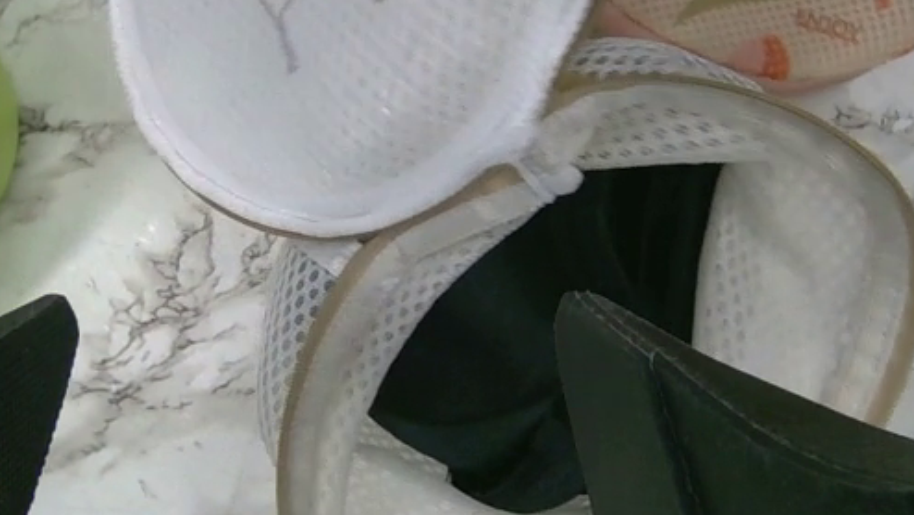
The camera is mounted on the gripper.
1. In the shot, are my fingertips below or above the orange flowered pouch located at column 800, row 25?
In the shot, the fingertips are below the orange flowered pouch located at column 800, row 25.
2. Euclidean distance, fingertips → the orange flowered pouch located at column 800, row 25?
About 206 mm straight-line.
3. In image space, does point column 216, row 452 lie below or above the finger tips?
In the picture, point column 216, row 452 is below the finger tips.
